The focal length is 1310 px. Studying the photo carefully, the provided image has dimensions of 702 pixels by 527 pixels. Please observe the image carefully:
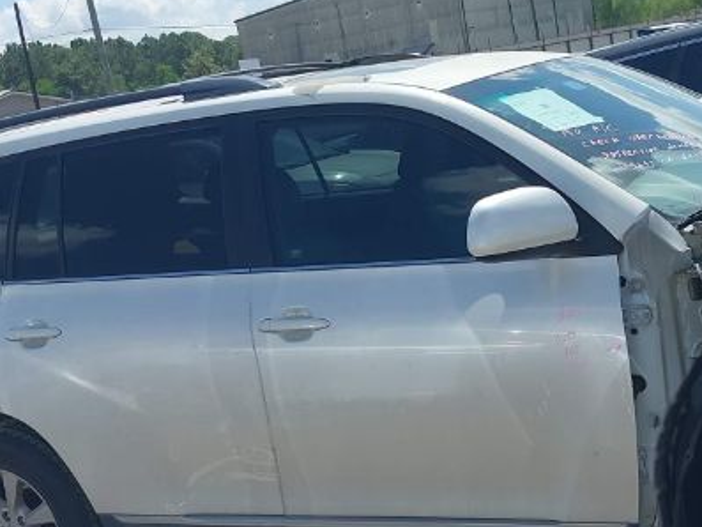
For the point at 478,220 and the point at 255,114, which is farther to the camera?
the point at 255,114

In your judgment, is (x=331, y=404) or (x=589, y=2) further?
(x=589, y=2)

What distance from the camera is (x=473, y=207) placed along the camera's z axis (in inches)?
160

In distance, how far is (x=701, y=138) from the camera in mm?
4748

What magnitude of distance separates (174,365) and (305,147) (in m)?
0.87

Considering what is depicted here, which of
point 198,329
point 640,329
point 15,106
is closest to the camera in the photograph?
point 640,329

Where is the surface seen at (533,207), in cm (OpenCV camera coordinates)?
(52, -16, 376)

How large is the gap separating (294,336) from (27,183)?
148 centimetres

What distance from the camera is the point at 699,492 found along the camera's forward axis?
151 inches

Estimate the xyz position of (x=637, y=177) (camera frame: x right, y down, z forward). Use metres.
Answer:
(0.92, -0.28, 4.19)

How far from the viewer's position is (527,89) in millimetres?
4574

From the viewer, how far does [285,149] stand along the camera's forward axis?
4527 mm

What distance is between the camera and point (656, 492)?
378 cm

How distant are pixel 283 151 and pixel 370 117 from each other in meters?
0.35

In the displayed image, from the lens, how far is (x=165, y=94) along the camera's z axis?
522 centimetres

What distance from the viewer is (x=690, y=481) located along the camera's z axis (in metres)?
3.80

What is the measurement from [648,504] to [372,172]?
1395 millimetres

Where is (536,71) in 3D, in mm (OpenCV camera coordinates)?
(681, -703, 4813)

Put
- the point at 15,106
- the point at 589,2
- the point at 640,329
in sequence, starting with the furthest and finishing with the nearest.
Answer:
the point at 589,2 → the point at 15,106 → the point at 640,329

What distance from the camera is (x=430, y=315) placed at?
4.06 metres

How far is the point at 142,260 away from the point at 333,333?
91 cm

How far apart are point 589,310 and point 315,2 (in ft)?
186

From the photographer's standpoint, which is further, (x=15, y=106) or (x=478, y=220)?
(x=15, y=106)
